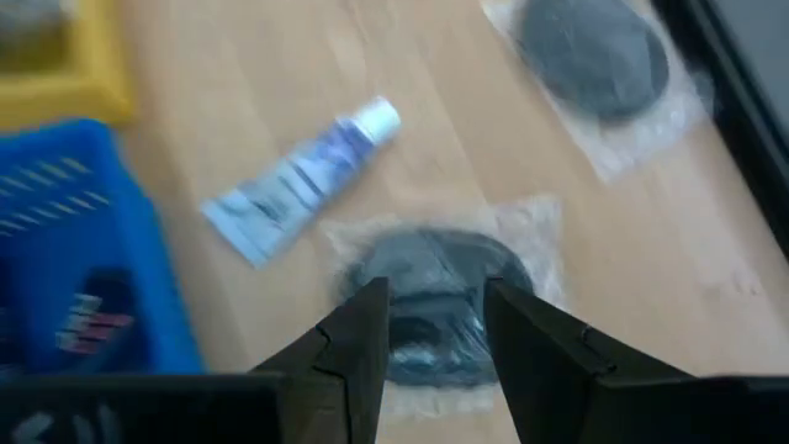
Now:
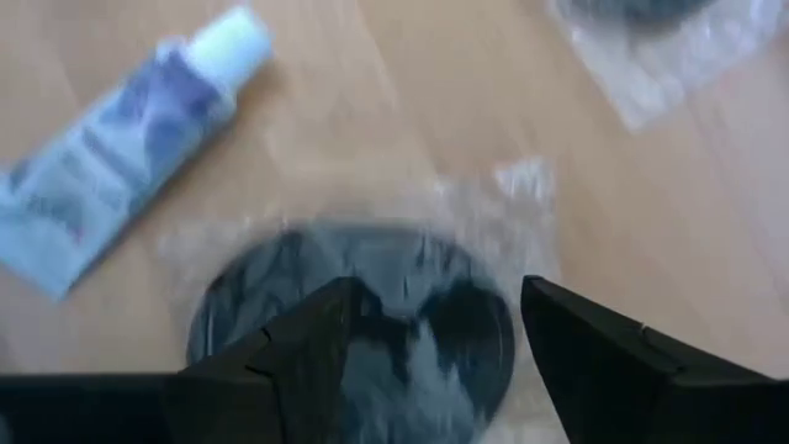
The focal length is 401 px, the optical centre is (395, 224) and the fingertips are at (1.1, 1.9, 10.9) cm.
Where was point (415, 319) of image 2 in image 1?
[471, 292]
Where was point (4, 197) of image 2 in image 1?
[235, 202]
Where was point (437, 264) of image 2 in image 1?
[487, 259]
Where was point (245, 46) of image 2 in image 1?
[389, 121]
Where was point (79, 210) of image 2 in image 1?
[286, 210]
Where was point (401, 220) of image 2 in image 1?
[464, 229]
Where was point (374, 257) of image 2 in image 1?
[449, 252]
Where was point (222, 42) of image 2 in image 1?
[377, 118]
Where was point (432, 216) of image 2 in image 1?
[483, 228]
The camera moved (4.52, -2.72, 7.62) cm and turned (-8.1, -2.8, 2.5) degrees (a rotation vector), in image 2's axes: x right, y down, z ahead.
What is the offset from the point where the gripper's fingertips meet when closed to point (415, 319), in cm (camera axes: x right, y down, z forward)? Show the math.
Same point in image 1: (471, 292)
Lens distortion: small
Without the rotation = (471, 292) rotated by (8.1, 2.8, -2.5) degrees = (492, 231)
Shift in y = 231 − 319 = -88 px
Pixels from centre = 231 − 224 = 7 px
Depth = (focal length × move down − pixels from centre × move ahead) / shift = (401 × (-2.72) − 7 × 7.62) / (-88) = (-1090.72 − 53.34) / (-88) = -1144.06 / (-88) = 13.0 cm
Right of the camera = (x − centre x) × depth / focal length = (415 − 395) × 13.0 / 401 = 0.6 cm
Down from the camera = (y − centre y) × depth / focal length = (319 − 224) × 13.0 / 401 = 3.1 cm
From the fingertips = (right, down, depth) − fingertips = (0.6, 3.1, 13.0) − (1.1, 1.9, 10.9) = (-0.5, 1.2, 2.1) cm
If I closed now, would that point be between the fingertips? no
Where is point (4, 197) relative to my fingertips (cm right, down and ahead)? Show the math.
Same point in image 1: (235, 202)
Lens distortion: small
Without the rotation = (235, 202) rotated by (8.1, 2.8, -2.5) degrees = (253, 152)
Shift in x = 253 − 4 = 249 px
Pixels from centre = 253 − 395 = -142 px
Depth = (focal length × move right − pixels from centre × move ahead) / shift = (401 × 4.52 − (-142) × 7.62) / 249 = (1812.52 − (-1082.04)) / 249 = 2894.56 / 249 = 11.6 cm
Right of the camera ≈ -11.5 cm
Down from the camera ≈ -0.8 cm
From the fingertips = (right, down, depth) − fingertips = (-11.5, -0.8, 11.6) − (1.1, 1.9, 10.9) = (-12.6, -2.7, 0.7) cm
If I closed now, would that point be between the fingertips? no
